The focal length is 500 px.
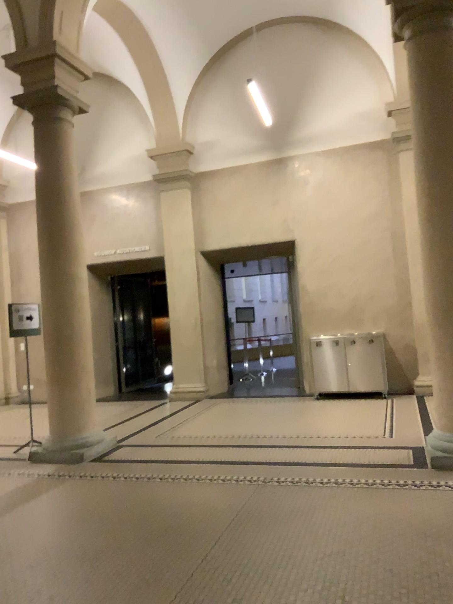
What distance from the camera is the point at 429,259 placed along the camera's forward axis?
4758mm

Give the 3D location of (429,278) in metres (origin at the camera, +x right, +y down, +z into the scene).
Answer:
(1.94, -0.16, 4.81)

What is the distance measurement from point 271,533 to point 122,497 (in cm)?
148

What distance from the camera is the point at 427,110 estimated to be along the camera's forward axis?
15.2ft

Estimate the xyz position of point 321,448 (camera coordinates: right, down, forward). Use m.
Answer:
(0.94, 1.51, 4.98)

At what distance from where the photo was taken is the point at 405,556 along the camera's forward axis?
2.92 meters

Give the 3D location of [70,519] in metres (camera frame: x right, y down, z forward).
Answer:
(-1.18, 1.71, 3.85)

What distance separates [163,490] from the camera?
433cm

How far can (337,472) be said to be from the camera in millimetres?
4434

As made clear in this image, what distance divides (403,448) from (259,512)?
1.82 metres

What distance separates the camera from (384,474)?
14.1 ft

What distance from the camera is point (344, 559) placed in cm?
292

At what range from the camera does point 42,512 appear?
159 inches

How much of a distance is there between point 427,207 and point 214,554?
346cm

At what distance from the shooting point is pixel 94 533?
3561 millimetres
